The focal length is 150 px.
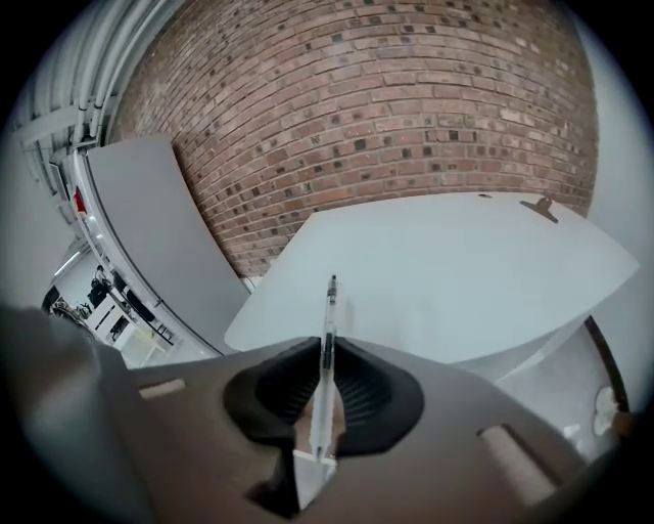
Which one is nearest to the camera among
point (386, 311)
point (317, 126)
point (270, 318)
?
point (386, 311)

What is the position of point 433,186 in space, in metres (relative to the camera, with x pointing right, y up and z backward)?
(0.446, 0.312, -0.537)

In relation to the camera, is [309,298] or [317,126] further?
[317,126]

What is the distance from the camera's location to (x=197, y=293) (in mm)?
751

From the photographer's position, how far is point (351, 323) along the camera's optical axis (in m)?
0.205

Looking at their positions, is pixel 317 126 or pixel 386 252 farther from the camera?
pixel 317 126

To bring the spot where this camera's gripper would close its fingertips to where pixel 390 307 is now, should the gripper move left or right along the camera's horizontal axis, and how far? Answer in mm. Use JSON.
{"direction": "right", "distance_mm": 98}

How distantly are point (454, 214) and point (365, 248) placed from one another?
1.037ft

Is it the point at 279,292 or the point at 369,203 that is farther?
the point at 369,203

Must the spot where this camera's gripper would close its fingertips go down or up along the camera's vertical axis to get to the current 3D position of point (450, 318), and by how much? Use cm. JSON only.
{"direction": "down", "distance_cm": 2.4}

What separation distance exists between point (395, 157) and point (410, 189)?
0.485ft

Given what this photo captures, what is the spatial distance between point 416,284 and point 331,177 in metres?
0.569

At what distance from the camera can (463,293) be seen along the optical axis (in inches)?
7.35

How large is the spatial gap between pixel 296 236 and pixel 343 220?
0.168 m

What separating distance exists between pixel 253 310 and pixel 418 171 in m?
0.727

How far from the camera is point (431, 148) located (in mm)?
454

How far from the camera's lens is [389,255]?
0.306m

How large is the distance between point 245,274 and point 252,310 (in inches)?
40.34

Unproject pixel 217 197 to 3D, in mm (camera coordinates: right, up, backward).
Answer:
(-675, 389, -780)

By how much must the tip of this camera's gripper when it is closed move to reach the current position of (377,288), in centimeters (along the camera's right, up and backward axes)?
(8.9, 0.8, -13.8)

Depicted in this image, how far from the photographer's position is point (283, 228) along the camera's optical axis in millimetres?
822

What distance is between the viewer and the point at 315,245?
0.419 metres

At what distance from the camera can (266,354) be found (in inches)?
3.09

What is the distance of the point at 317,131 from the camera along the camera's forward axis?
20.11 inches

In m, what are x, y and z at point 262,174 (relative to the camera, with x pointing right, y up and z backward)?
(-0.322, 0.421, -0.661)

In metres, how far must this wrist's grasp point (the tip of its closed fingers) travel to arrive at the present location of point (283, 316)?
0.155

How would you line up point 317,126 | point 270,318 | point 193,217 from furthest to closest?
point 193,217 → point 317,126 → point 270,318
